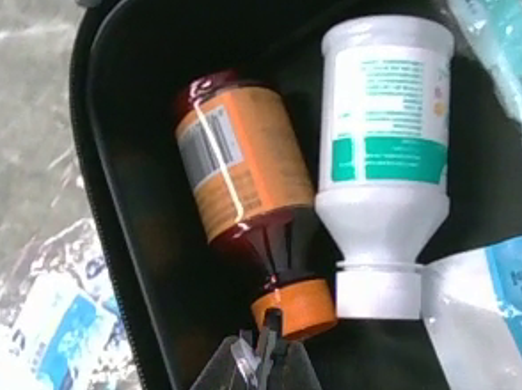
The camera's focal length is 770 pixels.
**Tell me the width of the white bottle at <382, 158> in the real world. Give it in meters. Tell me briefly.**
Best guess: 0.041 m.

**What distance separates the brown bottle at <235, 137> from the white bottle at <382, 158>, in meters? Tell me briefly.**
They're about 0.057 m apart.

**In this picture, how far from the camera is the brown bottle at <235, 137>, in meters? Tell me briefly.**
It's roughly 0.274 m from the lens.

**Please estimate the real-world length of the white bottle at <382, 158>, taking its longest visible dimension. Give it in meters. Tell me briefly.**
Around 0.098 m, longest side.

